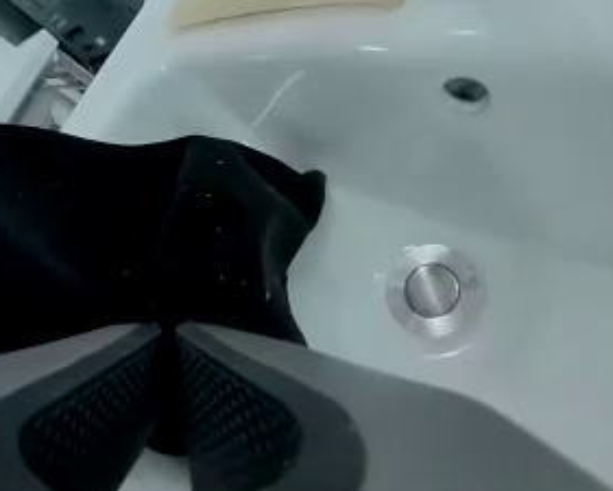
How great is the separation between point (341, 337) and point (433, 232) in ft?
0.311

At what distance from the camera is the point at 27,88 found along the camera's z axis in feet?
1.830

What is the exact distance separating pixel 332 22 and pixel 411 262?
0.165m

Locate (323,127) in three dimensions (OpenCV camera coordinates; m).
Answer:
(0.015, -0.077, 0.220)

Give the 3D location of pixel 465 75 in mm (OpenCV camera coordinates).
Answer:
(78, -71, 145)

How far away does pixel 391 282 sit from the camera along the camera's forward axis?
0.250 m

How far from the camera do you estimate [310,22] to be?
0.173 m

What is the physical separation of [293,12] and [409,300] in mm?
203

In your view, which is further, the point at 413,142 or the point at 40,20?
the point at 40,20

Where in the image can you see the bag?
(5, 236)

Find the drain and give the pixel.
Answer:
(433,289)

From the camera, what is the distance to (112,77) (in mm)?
268

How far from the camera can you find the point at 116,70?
0.267m

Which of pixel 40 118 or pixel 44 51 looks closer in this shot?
pixel 44 51

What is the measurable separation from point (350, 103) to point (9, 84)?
89.0 cm

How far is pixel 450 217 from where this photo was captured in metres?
0.230

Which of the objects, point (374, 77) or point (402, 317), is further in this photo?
point (402, 317)

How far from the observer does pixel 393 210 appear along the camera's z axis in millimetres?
250

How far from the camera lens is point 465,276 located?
235 millimetres
